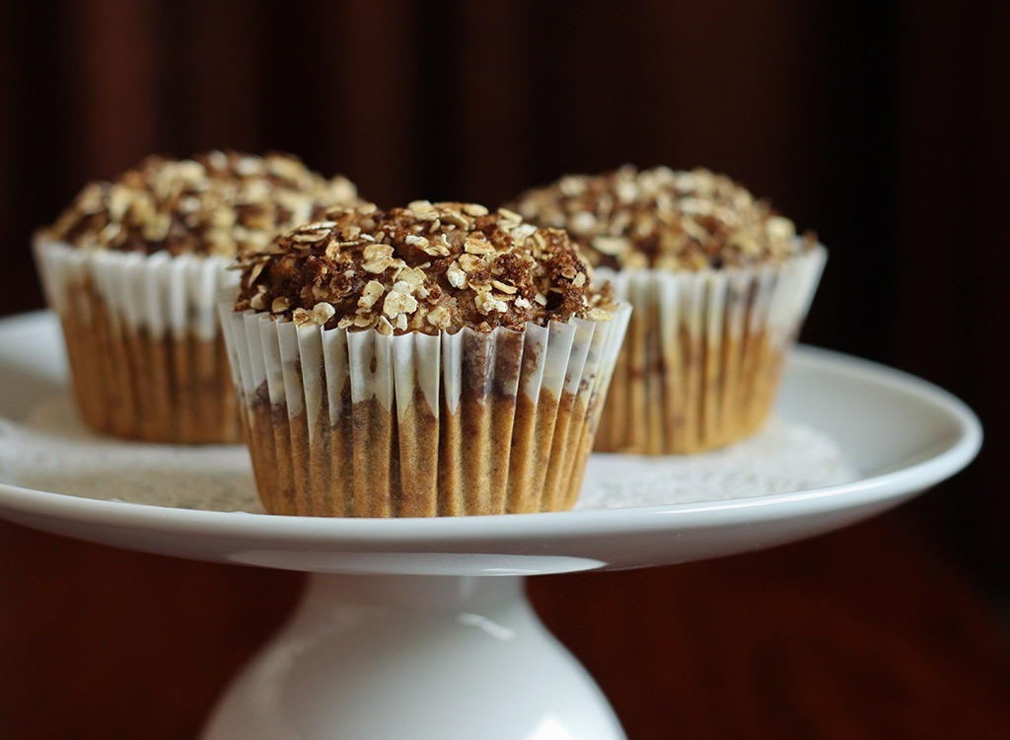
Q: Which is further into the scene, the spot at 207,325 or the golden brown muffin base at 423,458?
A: The spot at 207,325
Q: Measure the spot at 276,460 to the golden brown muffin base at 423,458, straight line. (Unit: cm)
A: Roughly 2.8 centimeters
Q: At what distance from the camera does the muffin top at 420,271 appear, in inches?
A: Roughly 12.4 inches
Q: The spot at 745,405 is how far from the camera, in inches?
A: Roughly 15.9 inches
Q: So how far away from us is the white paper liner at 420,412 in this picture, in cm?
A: Roughly 31.4 centimeters
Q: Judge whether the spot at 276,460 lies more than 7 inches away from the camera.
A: Yes
